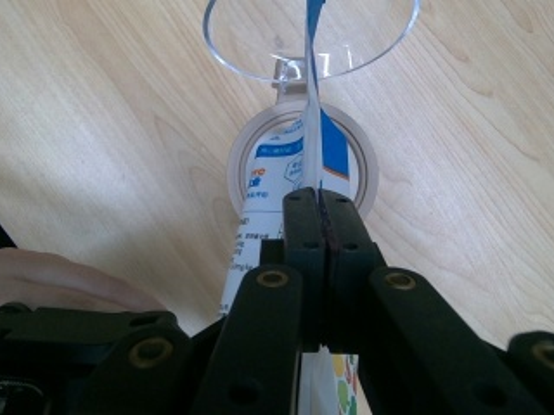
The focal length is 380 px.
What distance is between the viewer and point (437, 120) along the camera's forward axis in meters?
0.290

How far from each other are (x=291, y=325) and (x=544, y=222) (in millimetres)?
314

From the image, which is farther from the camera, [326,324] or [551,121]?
[551,121]

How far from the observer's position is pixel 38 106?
27.9 centimetres

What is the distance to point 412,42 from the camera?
0.948 ft

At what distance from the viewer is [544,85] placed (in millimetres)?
293

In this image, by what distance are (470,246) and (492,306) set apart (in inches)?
2.04

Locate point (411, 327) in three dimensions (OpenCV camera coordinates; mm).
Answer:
(22, 20, 62)

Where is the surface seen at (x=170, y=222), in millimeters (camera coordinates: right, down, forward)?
(-79, 11, 283)

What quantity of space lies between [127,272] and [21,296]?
12.6 centimetres

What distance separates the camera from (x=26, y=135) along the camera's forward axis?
279mm

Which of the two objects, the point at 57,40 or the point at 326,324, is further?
the point at 57,40

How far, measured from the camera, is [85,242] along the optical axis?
281 mm

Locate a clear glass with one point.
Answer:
[364, 37]

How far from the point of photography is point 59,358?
122mm

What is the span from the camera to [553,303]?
29.5cm

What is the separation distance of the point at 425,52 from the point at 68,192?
29.1cm

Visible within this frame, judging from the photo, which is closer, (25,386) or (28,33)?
(25,386)
